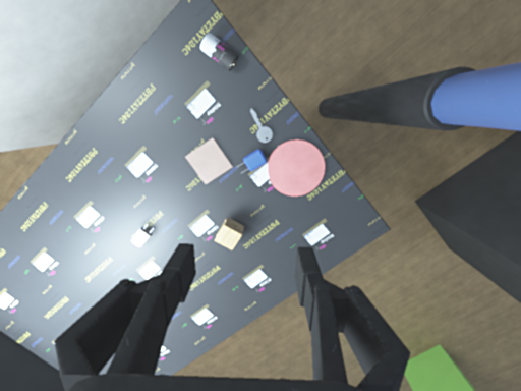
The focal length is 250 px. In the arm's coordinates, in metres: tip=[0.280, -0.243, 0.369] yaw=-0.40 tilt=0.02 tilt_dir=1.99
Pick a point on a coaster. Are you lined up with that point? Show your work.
Coaster: at (295, 167)
Spot straight below the gripper: (260, 166)
Offset right in the picture ≈ 0.061 m
Offset up in the picture ≈ 0.001 m
Picture right, in the arm's axes = (cos(yaw), sin(yaw)) = (cos(-0.40), sin(-0.40)) = (0.921, -0.389)
Picture up, in the arm's axes = (-sin(yaw), cos(yaw)) = (0.389, 0.921)
Move = offset right · picture right + offset up · picture up = 0.061 · (0.921, -0.389) + 0.001 · (0.389, 0.921) = (0.057, -0.023) m
Goal = tip + move = (0.280, -0.243) + (0.057, -0.023) = (0.337, -0.266) m
Distance to move = √(0.057² + (-0.023)²) = 0.061 m
Lined up (within 0.02 m)? 0.061 ≥ 0.02, so no
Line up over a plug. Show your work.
Plug: at (254, 160)
Spot straight below the gripper: (260, 166)
Offset right in the picture ≈ -0.009 m
Offset up in the picture ≈ 0.013 m
Picture right, in the arm's axes = (cos(yaw), sin(yaw)) = (cos(-0.40), sin(-0.40)) = (0.921, -0.389)
Picture up, in the arm's axes = (-sin(yaw), cos(yaw)) = (0.389, 0.921)
Move = offset right · picture right + offset up · picture up = -0.009 · (0.921, -0.389) + 0.013 · (0.389, 0.921) = (-0.003, 0.015) m
Goal = tip + move = (0.280, -0.243) + (-0.003, 0.015) = (0.277, -0.228) m
Distance to move = √((-0.003)² + 0.015²) = 0.015 m
Lined up already (within 0.02 m)? 0.015 < 0.02, so yes
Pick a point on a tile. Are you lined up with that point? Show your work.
Tile: at (209, 161)
Spot straight below the gripper: (260, 166)
Offset right in the picture ≈ -0.088 m
Offset up in the picture ≈ 0.007 m
Picture right, in the arm's axes = (cos(yaw), sin(yaw)) = (cos(-0.40), sin(-0.40)) = (0.921, -0.389)
Picture up, in the arm's axes = (-sin(yaw), cos(yaw)) = (0.389, 0.921)
Move = offset right · picture right + offset up · picture up = -0.088 · (0.921, -0.389) + 0.007 · (0.389, 0.921) = (-0.078, 0.041) m
Goal = tip + move = (0.280, -0.243) + (-0.078, 0.041) = (0.202, -0.202) m
Distance to move = √((-0.078)² + 0.041²) = 0.088 m
Lined up (within 0.02 m)? 0.088 ≥ 0.02, so no
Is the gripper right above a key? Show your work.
Key: at (262, 130)
Spot straight below the gripper: (260, 166)
Offset right in the picture ≈ 0.002 m
Offset up in the picture ≈ 0.059 m
Picture right, in the arm's axes = (cos(yaw), sin(yaw)) = (cos(-0.40), sin(-0.40)) = (0.921, -0.389)
Picture up, in the arm's axes = (-sin(yaw), cos(yaw)) = (0.389, 0.921)
Move = offset right · picture right + offset up · picture up = 0.002 · (0.921, -0.389) + 0.059 · (0.389, 0.921) = (0.025, 0.054) m
Goal = tip + move = (0.280, -0.243) + (0.025, 0.054) = (0.305, -0.189) m
Distance to move = √(0.025² + 0.054²) = 0.060 m
Lined up (within 0.02 m)? 0.060 ≥ 0.02, so no
